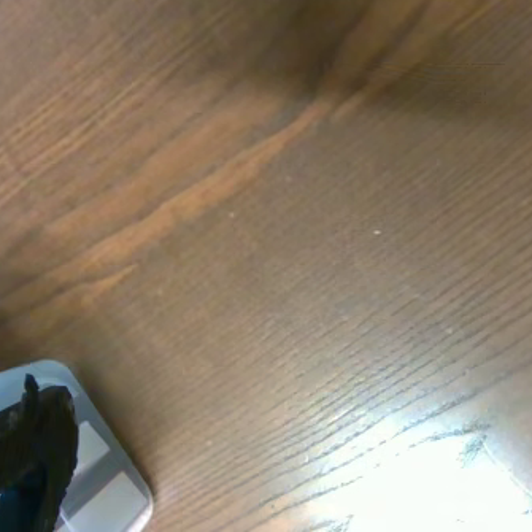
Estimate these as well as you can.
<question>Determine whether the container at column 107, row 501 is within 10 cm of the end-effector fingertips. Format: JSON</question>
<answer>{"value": false}</answer>
